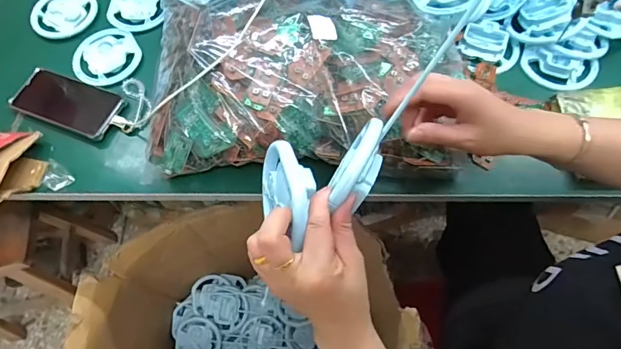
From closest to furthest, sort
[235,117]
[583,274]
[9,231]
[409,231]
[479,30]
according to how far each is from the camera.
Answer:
[583,274] < [235,117] < [479,30] < [9,231] < [409,231]

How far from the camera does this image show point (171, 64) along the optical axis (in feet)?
1.726

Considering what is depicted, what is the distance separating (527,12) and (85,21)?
0.699 m

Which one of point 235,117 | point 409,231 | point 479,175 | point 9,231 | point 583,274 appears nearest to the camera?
point 583,274

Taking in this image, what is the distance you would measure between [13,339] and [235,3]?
3.998 ft

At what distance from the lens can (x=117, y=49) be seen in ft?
2.147

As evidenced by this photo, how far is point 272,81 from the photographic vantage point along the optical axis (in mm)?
505

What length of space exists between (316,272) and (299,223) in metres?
0.039

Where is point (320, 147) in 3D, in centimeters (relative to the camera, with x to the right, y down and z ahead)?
(1.1, -3.4, 51.0)

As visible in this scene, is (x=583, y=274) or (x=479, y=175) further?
(x=479, y=175)

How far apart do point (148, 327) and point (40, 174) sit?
0.436 metres

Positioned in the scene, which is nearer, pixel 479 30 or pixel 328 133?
pixel 328 133

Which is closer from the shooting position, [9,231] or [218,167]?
[218,167]

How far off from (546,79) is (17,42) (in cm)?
80.9

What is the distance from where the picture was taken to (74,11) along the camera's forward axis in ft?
2.275

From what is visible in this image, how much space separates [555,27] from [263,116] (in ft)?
1.430

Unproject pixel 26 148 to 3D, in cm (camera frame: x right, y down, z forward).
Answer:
(-37.9, -3.5, 54.5)

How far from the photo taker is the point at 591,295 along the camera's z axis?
30.5 cm

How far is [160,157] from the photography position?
0.521 m

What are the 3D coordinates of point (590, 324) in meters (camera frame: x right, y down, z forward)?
(0.186, 0.100, 0.286)

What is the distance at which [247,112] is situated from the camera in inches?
19.44

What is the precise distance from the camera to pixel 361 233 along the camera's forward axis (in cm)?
67.6

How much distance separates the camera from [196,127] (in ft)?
1.641
